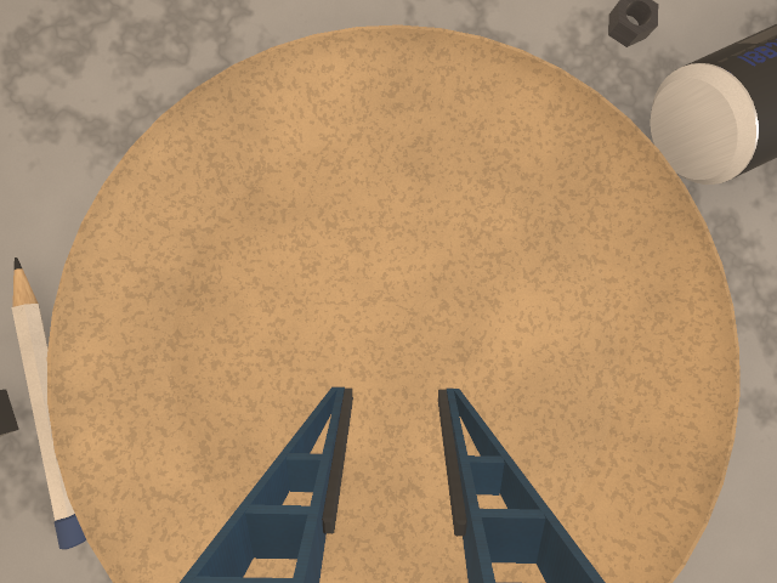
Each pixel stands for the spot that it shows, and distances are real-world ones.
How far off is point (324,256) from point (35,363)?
5.2 inches
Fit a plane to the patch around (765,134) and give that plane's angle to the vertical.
54 degrees
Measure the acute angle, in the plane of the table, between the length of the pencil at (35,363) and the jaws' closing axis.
75 degrees
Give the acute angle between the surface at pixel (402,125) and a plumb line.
72 degrees
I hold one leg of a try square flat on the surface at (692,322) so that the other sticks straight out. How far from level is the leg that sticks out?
53 degrees
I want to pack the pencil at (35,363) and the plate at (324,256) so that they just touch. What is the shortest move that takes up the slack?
0.8 inches
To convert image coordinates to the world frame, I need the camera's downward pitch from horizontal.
85 degrees
